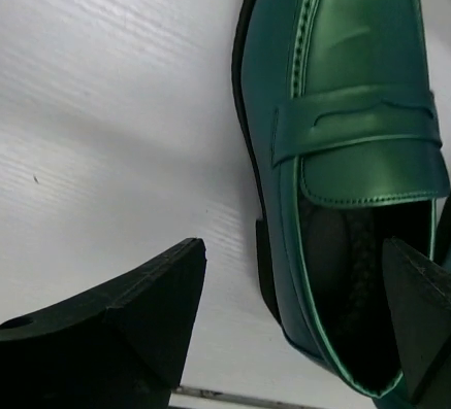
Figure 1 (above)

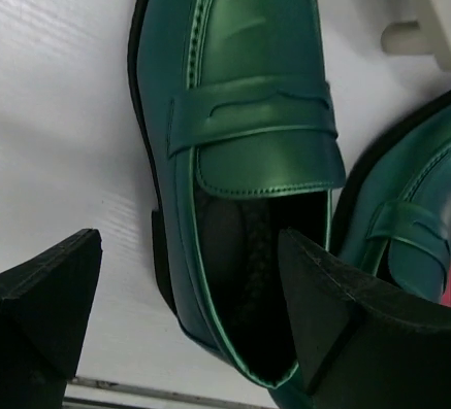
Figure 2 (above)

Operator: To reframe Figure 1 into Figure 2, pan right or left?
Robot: right
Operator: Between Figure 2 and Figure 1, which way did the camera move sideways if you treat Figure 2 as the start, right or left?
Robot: left
